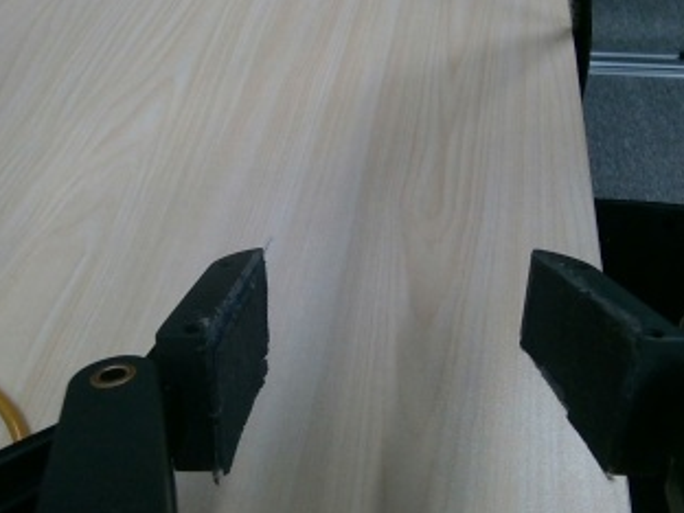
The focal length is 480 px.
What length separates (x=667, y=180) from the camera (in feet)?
3.308

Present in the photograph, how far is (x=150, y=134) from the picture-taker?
0.268 m

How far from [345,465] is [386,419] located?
21mm

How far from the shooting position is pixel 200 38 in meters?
0.314

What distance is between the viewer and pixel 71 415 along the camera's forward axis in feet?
0.204

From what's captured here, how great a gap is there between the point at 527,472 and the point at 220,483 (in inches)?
4.12

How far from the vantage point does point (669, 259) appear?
0.338 metres

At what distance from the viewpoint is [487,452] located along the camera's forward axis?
161 millimetres

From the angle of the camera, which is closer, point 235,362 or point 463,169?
point 235,362

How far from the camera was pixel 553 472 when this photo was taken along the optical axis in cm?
15.5

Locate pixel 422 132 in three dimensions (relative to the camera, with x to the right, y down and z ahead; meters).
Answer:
(0.042, -0.064, 0.246)

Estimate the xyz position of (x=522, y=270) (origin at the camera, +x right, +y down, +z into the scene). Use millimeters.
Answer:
(76, 6, 197)

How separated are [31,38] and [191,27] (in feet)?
0.382

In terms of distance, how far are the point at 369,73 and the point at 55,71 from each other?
0.206 meters

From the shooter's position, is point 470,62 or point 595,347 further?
point 470,62

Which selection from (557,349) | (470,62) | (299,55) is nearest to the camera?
(557,349)

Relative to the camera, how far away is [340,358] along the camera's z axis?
185mm

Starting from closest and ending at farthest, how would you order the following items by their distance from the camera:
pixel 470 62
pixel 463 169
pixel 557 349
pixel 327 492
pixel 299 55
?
pixel 557 349 → pixel 327 492 → pixel 463 169 → pixel 470 62 → pixel 299 55

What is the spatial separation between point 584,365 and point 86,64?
1.120ft

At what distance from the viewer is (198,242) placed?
0.223 meters

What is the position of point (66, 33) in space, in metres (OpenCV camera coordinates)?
(-0.192, -0.156, 0.335)

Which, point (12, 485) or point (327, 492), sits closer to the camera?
point (12, 485)

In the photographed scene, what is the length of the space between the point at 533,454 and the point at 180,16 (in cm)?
34.1
